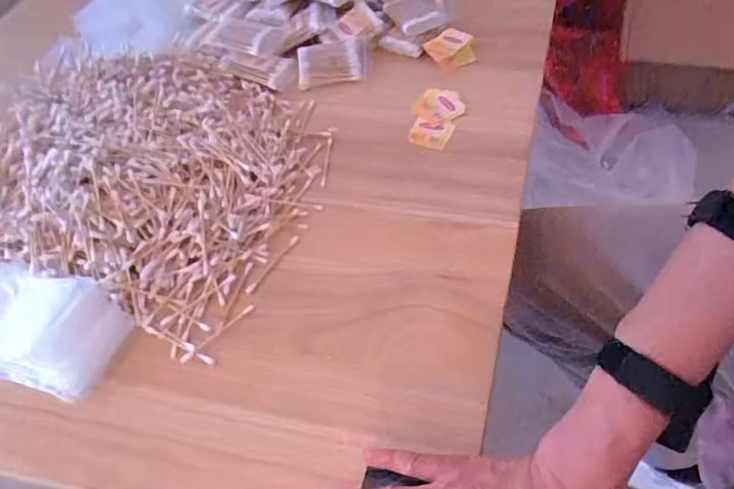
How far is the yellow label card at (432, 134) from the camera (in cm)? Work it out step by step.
Edges: (408, 132), (452, 136)
Physical size: about 4.8 cm
Apparent size = sqrt((452 - 408)^2 + (136 - 132)^2) = 44 px
Focal length: about 540 px
Depth = focal length * physical size / apparent size = 540 * 4.8 / 44 = 58.9 cm
